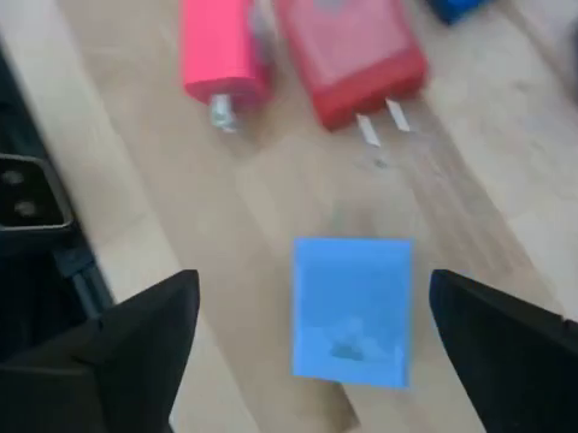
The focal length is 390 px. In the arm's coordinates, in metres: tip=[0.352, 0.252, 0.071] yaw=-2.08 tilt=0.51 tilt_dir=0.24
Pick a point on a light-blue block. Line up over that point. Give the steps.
Light-blue block: at (351, 271)
Going straight down, the gripper lands at: (341, 268)
Error right in the picture: about 0.004 m
Error up in the picture: about 0.000 m
Picture right, in the arm's axes = (cos(yaw), sin(yaw)) = (cos(-2.08), sin(-2.08)) = (-0.487, -0.873)
Picture up, in the arm's axes = (-sin(yaw), cos(yaw)) = (0.873, -0.487)
Move = error right * picture right + error up * picture up = 0.004 * (-0.487, -0.873) + 0.000 * (0.873, -0.487) = (-0.002, -0.003) m
Target = tip + move = (0.352, 0.252) + (-0.002, -0.003) = (0.350, 0.249) m
Length of the move = sqrt((-0.002)^2 + (-0.003)^2) = 0.004 m
Lined up already (within 0.02 m)? 0.004 < 0.02, so yes
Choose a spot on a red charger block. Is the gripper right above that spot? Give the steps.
Red charger block: at (353, 46)
Going straight down, the gripper lands at: (341, 268)
Error right in the picture: about 0.004 m
Error up in the picture: about 0.083 m
Picture right, in the arm's axes = (cos(yaw), sin(yaw)) = (cos(-2.08), sin(-2.08)) = (-0.487, -0.873)
Picture up, in the arm's axes = (-sin(yaw), cos(yaw)) = (0.873, -0.487)
Move = error right * picture right + error up * picture up = 0.004 * (-0.487, -0.873) + 0.083 * (0.873, -0.487) = (0.071, -0.044) m
Target = tip + move = (0.352, 0.252) + (0.071, -0.044) = (0.423, 0.208) m
Length of the move = sqrt(0.071^2 + (-0.044)^2) = 0.084 m
Lined up (within 0.02 m)? 0.084 >= 0.02, so no
